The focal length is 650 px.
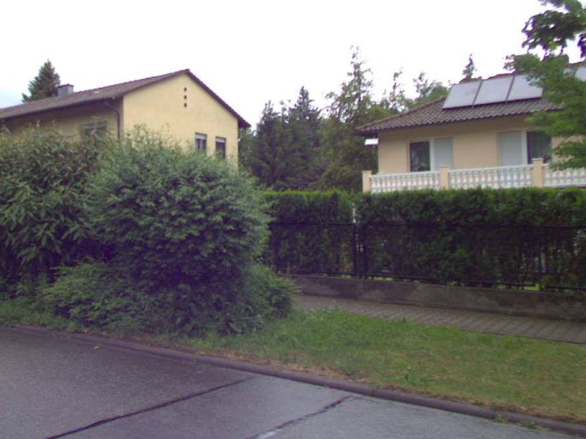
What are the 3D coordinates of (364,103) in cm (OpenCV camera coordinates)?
(370, -610, 3576)

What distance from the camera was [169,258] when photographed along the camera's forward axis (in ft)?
26.6

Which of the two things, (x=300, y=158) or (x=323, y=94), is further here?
(x=300, y=158)

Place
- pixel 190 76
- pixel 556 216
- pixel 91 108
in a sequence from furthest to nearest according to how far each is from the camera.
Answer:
pixel 190 76, pixel 91 108, pixel 556 216

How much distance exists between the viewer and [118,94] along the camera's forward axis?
107ft

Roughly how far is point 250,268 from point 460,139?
19954mm

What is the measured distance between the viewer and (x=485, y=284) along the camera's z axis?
34.9 ft

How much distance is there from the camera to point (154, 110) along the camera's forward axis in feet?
109

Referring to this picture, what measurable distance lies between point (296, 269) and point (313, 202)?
1378 mm

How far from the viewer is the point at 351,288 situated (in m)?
11.6

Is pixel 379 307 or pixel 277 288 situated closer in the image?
pixel 277 288

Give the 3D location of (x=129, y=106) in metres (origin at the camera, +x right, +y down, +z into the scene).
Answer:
(-8.22, -5.56, 31.65)

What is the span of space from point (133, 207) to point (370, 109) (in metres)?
32.6

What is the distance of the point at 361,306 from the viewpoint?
11027 mm

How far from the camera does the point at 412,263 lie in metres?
11.2

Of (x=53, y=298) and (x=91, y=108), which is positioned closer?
(x=53, y=298)

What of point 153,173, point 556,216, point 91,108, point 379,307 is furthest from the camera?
point 91,108

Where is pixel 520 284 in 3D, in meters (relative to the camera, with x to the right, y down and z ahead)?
(3.32, 0.93, 10.54)

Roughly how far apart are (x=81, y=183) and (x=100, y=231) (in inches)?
31.5

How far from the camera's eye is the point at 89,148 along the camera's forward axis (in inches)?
403

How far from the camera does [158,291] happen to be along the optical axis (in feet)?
27.4

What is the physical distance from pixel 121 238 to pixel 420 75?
204 feet

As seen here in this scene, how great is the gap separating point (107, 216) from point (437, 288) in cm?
534
